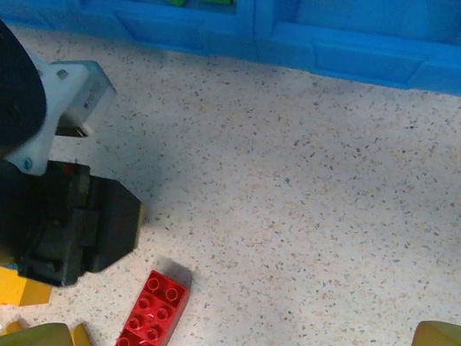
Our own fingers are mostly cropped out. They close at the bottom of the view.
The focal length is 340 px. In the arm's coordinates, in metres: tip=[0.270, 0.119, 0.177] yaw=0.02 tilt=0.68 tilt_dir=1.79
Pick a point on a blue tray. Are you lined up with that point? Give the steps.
Blue tray: pixel (437, 45)
Spot straight below the gripper: (277, 305)
Error right in the picture ≈ 0.108 m
Error up in the picture ≈ 0.158 m
Picture right, in the arm's axes = (cos(yaw), sin(yaw)) = (cos(0.02), sin(0.02)) = (1.000, 0.020)
Picture up, in the arm's axes = (-sin(yaw), cos(yaw)) = (-0.020, 1.000)
Move = error right * picture right + error up * picture up = 0.108 * (1.000, 0.020) + 0.158 * (-0.020, 1.000) = (0.105, 0.160) m
Goal = tip + move = (0.270, 0.119) + (0.105, 0.160) = (0.375, 0.279) m
Length of the move = sqrt(0.105^2 + 0.160^2) = 0.191 m
Lined up (within 0.02 m)? 0.191 >= 0.02, so no
